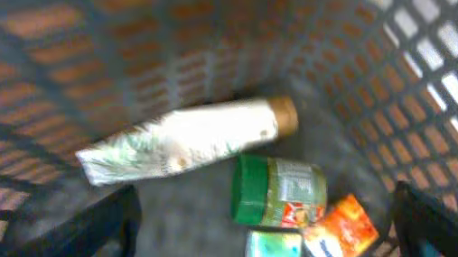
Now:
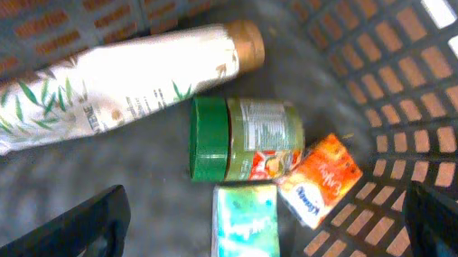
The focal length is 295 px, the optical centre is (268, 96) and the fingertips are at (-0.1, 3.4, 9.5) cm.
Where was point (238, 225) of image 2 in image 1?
out of view
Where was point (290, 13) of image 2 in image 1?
[319, 92]
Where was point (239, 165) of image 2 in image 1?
[273, 212]
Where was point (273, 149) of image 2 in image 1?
[301, 201]
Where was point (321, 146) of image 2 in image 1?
[341, 205]
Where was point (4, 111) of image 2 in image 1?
[113, 151]
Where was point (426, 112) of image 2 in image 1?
[433, 181]
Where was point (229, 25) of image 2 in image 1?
[271, 99]
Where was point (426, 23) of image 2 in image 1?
[426, 109]
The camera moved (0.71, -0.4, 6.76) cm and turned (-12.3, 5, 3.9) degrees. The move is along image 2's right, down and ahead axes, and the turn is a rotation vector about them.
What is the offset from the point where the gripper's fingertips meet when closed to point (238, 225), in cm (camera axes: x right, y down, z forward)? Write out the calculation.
Same point in image 1: out of view, so can't triangulate
Estimated depth ≈ 23.2 cm
Right of the camera ≈ -2.4 cm
Down from the camera ≈ 10.3 cm
Offset = (right, down, depth) - fingertips = (-2.4, 10.3, 23.2) - (-0.1, 3.4, 9.5) = (-2.3, 6.9, 13.7) cm
Would closing now pinch that exact spot? no
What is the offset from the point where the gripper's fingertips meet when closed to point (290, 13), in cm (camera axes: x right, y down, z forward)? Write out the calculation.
Same point in image 1: (319, 92)
Lens distortion: small, but the point shifts too little to triangulate reliably
Estimated depth ≈ 31.0 cm
Right of the camera = (x - centre x) * depth / focal length = (290 - 268) * 31.0 / 295 = 2.3 cm
Down from the camera = (y - centre y) * depth / focal length = (13 - 96) * 31.0 / 295 = -8.7 cm
Offset = (right, down, depth) - fingertips = (2.3, -8.7, 31.0) - (-0.1, 3.4, 9.5) = (2.4, -12.1, 21.5) cm
Would closing now pinch that exact spot? no
